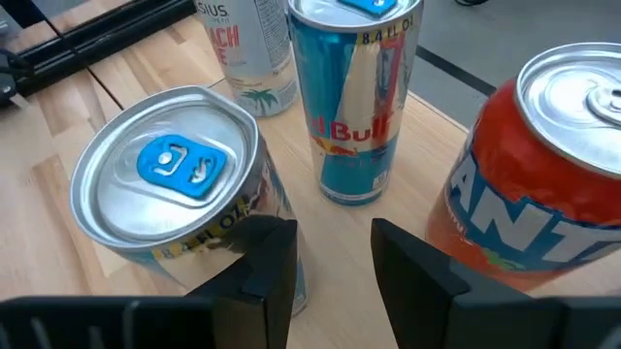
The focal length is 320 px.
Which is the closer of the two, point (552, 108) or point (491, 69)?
point (552, 108)

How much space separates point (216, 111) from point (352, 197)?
12.9cm

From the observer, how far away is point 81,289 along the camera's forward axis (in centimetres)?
25.8

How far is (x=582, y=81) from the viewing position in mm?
98

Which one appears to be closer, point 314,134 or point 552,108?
point 552,108

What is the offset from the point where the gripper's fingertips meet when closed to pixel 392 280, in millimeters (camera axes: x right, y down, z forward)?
(13, 10, -23)

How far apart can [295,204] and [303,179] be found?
2.1 cm

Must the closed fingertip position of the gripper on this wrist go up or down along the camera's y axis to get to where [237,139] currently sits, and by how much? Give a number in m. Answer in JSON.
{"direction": "up", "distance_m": 0.029}

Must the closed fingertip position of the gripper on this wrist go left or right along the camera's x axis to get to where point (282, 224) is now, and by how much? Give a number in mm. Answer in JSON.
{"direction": "left", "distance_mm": 19}

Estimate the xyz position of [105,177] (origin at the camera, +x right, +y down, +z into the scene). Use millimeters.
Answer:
(-59, 1, 91)

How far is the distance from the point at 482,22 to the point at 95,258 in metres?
2.061

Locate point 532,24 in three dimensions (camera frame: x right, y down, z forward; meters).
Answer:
(1.199, -0.809, 1.671)

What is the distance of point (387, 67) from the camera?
0.414ft

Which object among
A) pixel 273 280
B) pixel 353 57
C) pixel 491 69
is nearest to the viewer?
pixel 273 280

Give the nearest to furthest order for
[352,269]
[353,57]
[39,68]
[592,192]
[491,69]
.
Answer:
1. [592,192]
2. [353,57]
3. [352,269]
4. [39,68]
5. [491,69]

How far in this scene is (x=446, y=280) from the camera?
64 millimetres

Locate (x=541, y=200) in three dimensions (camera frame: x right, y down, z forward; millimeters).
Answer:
(70, 7, 94)

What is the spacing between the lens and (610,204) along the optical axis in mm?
85

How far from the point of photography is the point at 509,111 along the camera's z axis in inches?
3.97

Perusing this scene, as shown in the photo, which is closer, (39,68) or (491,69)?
(39,68)

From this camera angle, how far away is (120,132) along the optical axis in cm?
9.8

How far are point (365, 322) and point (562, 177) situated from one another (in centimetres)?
13.1

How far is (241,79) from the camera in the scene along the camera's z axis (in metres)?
0.237

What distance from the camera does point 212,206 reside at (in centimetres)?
8.1

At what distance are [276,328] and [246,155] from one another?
1.79 inches

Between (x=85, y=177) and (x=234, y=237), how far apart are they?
46 mm

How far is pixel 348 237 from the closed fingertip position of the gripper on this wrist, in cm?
10.5
